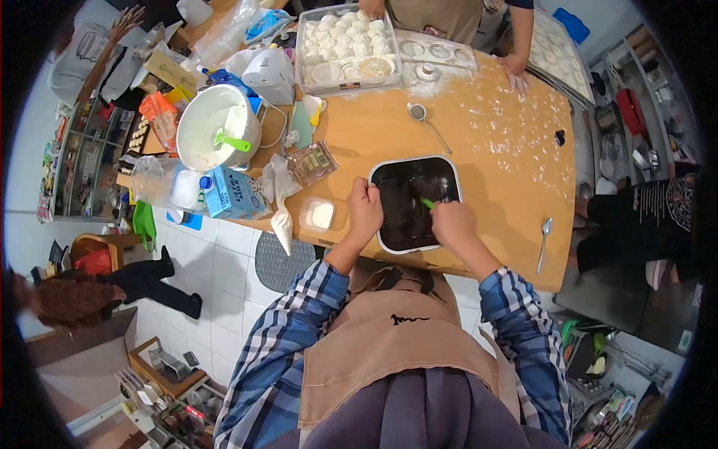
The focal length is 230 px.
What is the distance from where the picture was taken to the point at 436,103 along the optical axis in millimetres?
536

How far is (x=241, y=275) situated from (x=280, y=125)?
1.113 metres

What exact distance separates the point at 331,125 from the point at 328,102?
2.76 inches

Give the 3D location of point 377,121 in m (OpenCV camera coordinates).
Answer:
(0.046, -0.268, 0.549)

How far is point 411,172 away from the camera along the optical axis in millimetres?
562

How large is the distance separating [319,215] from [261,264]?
45.3 centimetres

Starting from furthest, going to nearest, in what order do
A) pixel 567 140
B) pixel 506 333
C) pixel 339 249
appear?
pixel 567 140, pixel 339 249, pixel 506 333

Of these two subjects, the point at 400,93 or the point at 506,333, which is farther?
the point at 400,93

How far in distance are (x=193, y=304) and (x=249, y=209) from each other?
54.17 inches

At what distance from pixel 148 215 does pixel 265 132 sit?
166.7 centimetres

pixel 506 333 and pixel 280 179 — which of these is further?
pixel 280 179

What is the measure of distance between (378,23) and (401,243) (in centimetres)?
66.4

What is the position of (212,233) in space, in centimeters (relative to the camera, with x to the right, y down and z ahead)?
(-99.1, 5.2, 132.5)

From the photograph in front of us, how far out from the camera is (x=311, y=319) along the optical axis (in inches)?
12.69

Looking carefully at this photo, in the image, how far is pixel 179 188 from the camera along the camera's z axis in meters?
0.362

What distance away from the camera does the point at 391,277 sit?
1.508 ft

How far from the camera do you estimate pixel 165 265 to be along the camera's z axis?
133.2 cm

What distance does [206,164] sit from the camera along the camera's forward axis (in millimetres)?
475

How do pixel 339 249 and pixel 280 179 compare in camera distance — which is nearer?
pixel 339 249

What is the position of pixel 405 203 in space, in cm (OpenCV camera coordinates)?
(11.4, -5.5, 55.9)

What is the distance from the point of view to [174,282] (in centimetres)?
129.5

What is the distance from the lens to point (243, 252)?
4.312 ft

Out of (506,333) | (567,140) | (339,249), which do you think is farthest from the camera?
(567,140)
